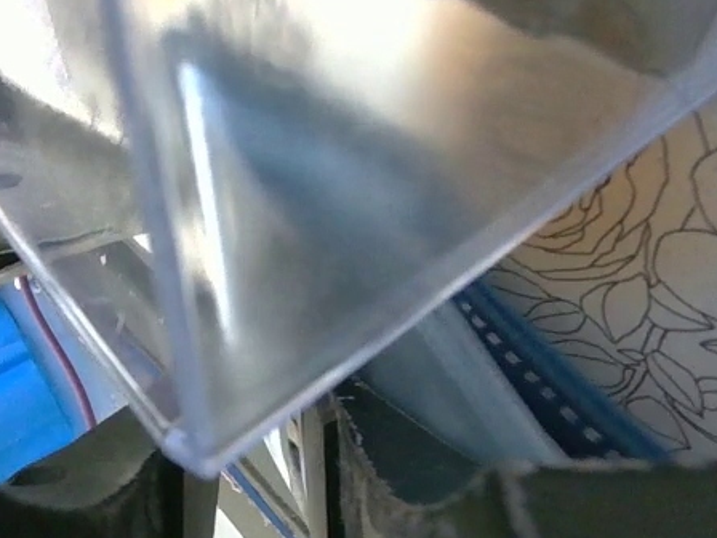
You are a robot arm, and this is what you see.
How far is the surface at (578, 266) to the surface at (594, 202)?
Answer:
The segment joining the surface at (578, 266) and the surface at (594, 202) has a length of 11mm.
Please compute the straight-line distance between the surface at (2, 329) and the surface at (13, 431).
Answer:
A string stretched from the surface at (2, 329) to the surface at (13, 431) would measure 114mm.
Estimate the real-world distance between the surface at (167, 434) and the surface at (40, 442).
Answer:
The Euclidean distance from the surface at (167, 434) to the surface at (40, 442) measures 752mm.
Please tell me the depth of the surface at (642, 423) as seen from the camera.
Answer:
The distance between the lens and the surface at (642, 423) is 103mm.
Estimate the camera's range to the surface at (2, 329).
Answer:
The camera is separated from the surface at (2, 329) by 727mm.
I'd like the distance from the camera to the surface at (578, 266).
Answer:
The range from the camera to the surface at (578, 266) is 98mm.
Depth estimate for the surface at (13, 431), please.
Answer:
The depth at the surface at (13, 431) is 710mm.
